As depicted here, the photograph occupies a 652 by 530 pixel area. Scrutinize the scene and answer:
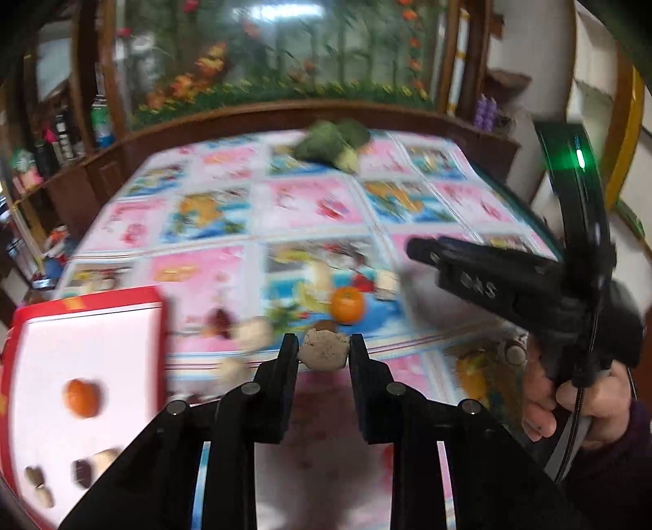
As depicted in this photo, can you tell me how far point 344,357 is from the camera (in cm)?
11.2

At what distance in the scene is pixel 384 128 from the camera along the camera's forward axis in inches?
45.17

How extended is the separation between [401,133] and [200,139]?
996 mm

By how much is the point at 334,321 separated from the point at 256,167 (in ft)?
1.107

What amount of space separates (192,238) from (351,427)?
26.8 cm

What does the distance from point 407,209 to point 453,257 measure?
0.241 m

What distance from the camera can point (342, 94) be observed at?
40.78 inches

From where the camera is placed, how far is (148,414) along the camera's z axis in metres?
0.137

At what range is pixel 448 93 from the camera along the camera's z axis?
39.89 inches

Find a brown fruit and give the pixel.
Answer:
[325,325]

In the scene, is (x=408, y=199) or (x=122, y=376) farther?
(x=408, y=199)

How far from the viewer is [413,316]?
0.712 ft

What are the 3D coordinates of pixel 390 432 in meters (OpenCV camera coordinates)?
(0.020, 0.046, 0.062)

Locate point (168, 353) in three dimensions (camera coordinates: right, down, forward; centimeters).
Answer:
(-13.3, 6.7, 18.0)

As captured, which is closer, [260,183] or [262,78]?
[260,183]

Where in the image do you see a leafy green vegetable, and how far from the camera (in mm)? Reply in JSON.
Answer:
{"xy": [332, 142], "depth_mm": 379}

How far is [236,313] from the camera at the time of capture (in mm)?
213

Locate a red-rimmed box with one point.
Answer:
(88, 301)

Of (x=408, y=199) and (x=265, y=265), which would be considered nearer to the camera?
(x=265, y=265)

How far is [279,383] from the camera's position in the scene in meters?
0.080
